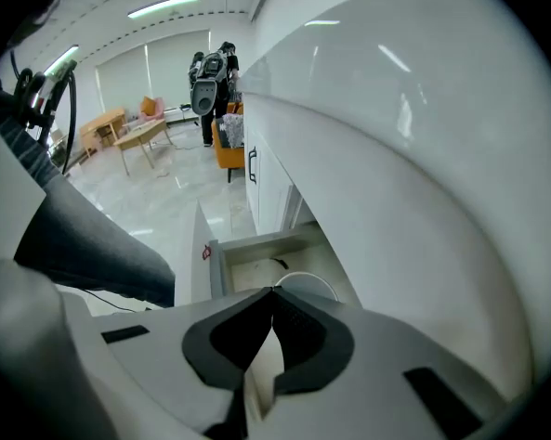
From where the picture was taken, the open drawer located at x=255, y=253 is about 231 millimeters away.
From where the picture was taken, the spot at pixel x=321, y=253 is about 265 millimeters away.
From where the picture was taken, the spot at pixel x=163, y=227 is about 869 millimeters away.
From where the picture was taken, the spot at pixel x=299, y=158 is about 149 millimeters away.
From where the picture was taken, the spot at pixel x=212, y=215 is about 984 millimeters away.
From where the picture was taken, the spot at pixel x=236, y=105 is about 1894 millimeters away.
